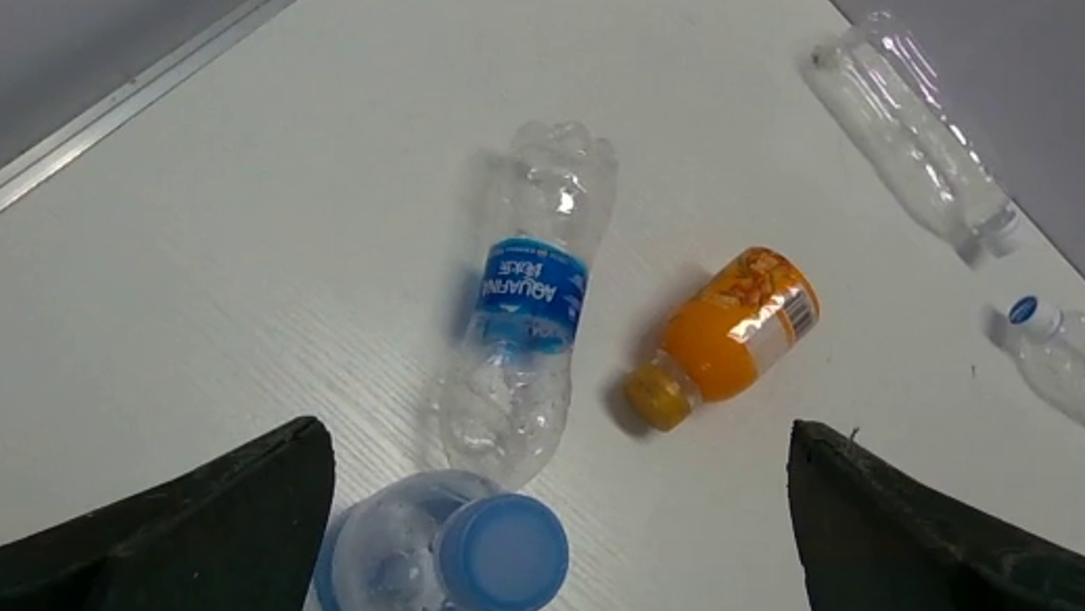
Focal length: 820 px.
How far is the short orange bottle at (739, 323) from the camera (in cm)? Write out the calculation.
Real span: about 12.2 cm
Endpoints: (642, 413), (798, 270)
Apparent span = sqrt((798 - 642)^2 + (413 - 270)^2) = 212 px
Distance from the camera = focal length * real span / apparent span = 820 * 12.2 / 212 = 47.2 cm
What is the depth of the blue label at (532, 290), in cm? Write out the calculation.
Real span: about 5.7 cm
Endpoints: (519, 349), (543, 243)
Apparent span = sqrt((543 - 519)^2 + (349 - 243)^2) = 109 px
Distance from the camera = focal length * real span / apparent span = 820 * 5.7 / 109 = 42.9 cm
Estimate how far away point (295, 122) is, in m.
0.45
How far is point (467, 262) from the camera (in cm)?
47.0
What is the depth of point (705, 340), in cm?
46.0
